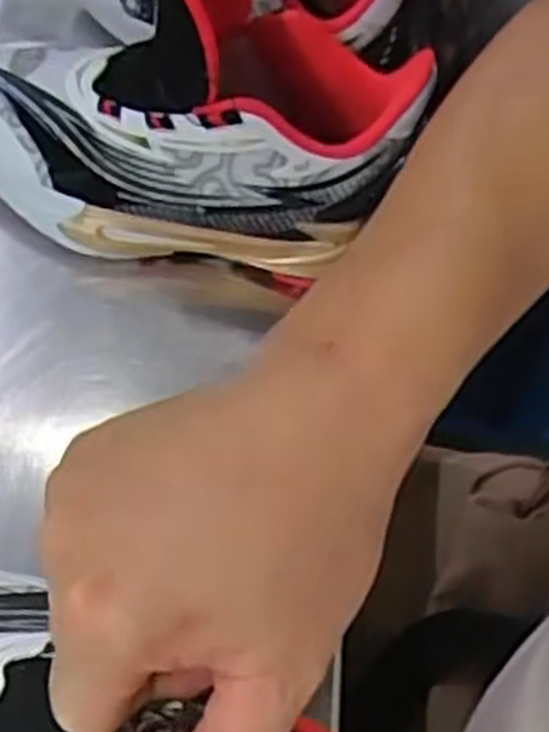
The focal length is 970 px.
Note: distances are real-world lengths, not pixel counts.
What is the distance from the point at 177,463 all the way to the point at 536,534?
26.1 centimetres

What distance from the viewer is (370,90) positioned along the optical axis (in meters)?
0.470

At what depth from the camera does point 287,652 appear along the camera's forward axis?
0.243m

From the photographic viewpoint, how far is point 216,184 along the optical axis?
1.500 ft

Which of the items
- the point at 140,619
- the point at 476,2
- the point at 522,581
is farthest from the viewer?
the point at 476,2

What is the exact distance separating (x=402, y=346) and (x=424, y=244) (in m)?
0.030

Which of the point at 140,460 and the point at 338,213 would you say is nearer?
the point at 140,460

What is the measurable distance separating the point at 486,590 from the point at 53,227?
278 millimetres

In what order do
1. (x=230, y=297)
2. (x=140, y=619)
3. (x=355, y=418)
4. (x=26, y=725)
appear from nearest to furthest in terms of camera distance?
(x=140, y=619)
(x=355, y=418)
(x=26, y=725)
(x=230, y=297)

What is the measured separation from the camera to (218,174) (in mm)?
452

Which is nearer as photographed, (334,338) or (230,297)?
(334,338)

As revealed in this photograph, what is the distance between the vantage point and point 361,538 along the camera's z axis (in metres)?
0.255

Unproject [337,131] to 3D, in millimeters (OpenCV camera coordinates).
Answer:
(32, -119, 494)

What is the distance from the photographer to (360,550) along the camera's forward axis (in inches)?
10.02

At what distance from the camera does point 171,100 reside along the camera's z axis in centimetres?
43.9

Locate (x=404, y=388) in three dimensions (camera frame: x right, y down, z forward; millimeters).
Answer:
(35, 6, 263)

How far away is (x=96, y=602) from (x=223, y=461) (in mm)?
47

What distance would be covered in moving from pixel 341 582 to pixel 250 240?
0.857 feet

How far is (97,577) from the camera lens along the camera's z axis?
0.238m

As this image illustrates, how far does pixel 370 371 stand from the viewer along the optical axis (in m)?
0.263

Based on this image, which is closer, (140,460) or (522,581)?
(140,460)

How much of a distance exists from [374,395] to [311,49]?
25.8cm

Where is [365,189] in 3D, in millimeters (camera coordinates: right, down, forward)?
(42, -82, 452)
